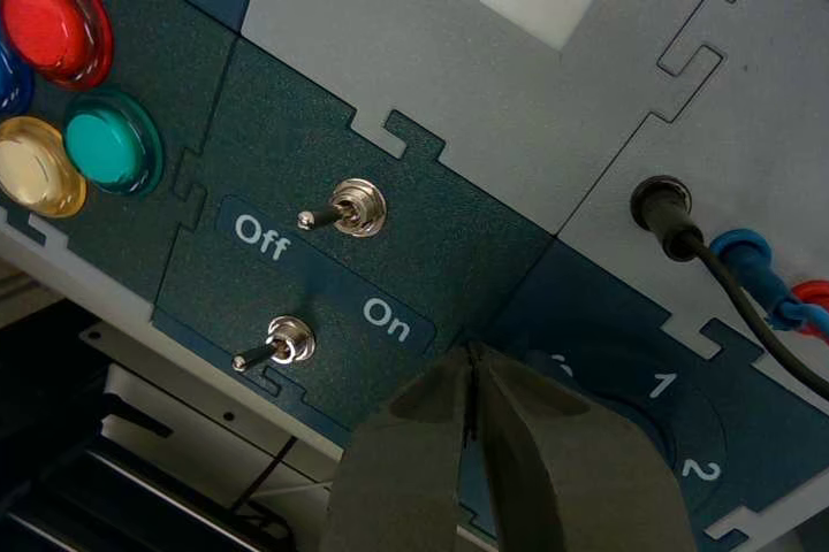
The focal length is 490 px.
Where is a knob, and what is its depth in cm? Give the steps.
Position in the image: (356, 209)
Edges: (340, 231), (347, 180)
Size in pixels = √((347 − 340)² + (231 − 180)²) = 51 px
Actual size ≈ 1.4 cm
Distance = focal length × actual size ÷ size in pixels = 490 × 1.4 ÷ 51 = 13.5 cm
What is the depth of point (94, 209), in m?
0.16
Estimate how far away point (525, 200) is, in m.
0.13
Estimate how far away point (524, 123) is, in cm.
12.0
